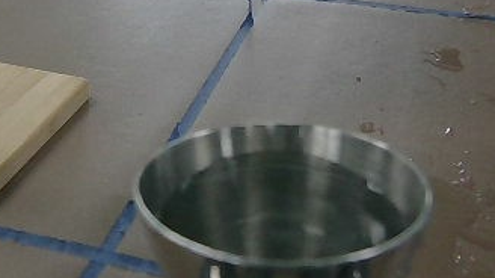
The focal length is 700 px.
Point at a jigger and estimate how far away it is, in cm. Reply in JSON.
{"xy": [284, 228], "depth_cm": 13.4}
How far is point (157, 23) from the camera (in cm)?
68.4
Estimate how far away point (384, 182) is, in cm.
12.5
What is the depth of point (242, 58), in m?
0.623
